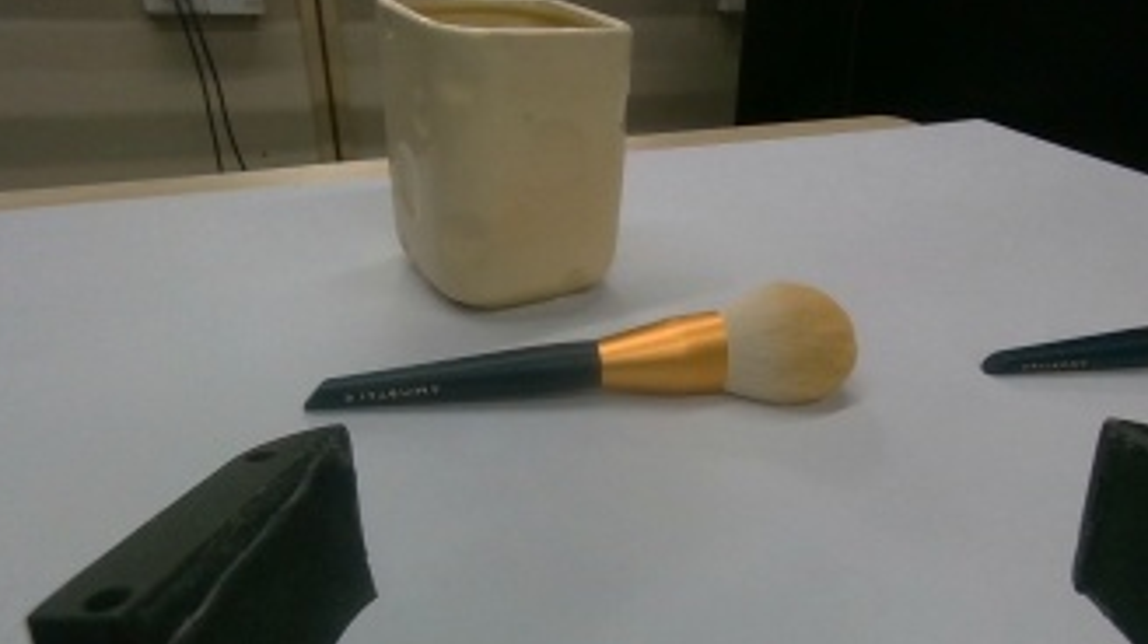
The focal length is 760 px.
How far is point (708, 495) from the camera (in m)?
0.234
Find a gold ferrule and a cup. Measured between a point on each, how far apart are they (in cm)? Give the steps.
Gold ferrule: at (663, 358), depth ≈ 26.5 cm
Cup: at (502, 61), depth ≈ 25.9 cm
Difference across the image ≈ 11.6 cm
Depth difference = 26.5 - 25.9 = 0.6 cm
Total distance = √(difference across the image² + depth difference²) = √(11.6² + 0.6²) = 11.6 cm
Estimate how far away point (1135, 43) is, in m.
1.005
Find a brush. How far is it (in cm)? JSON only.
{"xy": [764, 351], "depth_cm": 26.5}
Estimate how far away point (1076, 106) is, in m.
1.099
